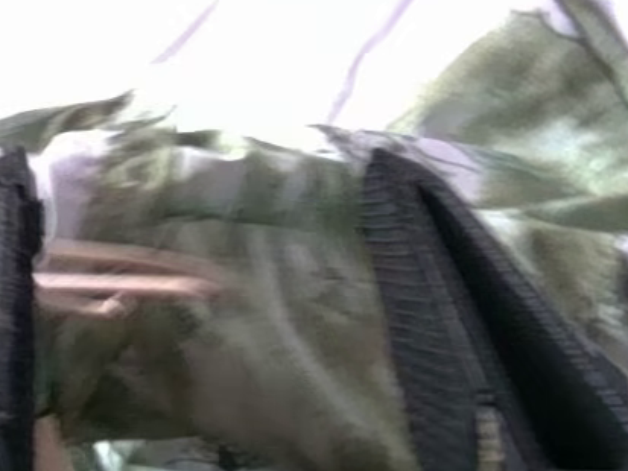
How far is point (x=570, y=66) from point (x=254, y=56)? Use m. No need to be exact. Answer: approx 0.18 metres
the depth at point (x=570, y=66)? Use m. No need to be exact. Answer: Roughly 0.43 metres.
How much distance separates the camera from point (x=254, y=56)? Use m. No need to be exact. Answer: I'd say 0.53 metres.
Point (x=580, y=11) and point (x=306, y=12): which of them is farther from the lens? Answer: It's point (x=306, y=12).
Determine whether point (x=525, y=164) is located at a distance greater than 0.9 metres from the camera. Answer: no
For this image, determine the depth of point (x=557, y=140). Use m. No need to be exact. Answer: I'd estimate 0.42 metres.
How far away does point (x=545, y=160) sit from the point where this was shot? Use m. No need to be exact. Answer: I'd say 0.41 metres.
